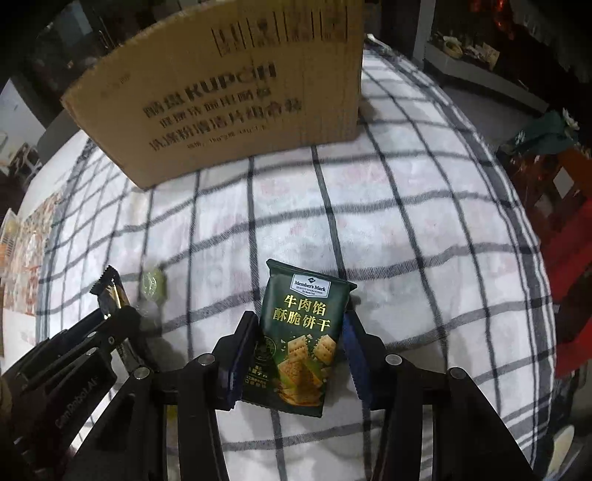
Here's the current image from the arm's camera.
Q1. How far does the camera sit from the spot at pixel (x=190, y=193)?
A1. The spot at pixel (x=190, y=193) has a depth from the camera of 0.194 m.

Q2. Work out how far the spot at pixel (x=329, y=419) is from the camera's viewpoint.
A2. The camera is separated from the spot at pixel (x=329, y=419) by 0.121 m.

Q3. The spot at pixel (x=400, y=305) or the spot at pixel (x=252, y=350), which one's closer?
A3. In this photo, of the spot at pixel (x=252, y=350) and the spot at pixel (x=400, y=305), the one closer to the camera is the spot at pixel (x=252, y=350).

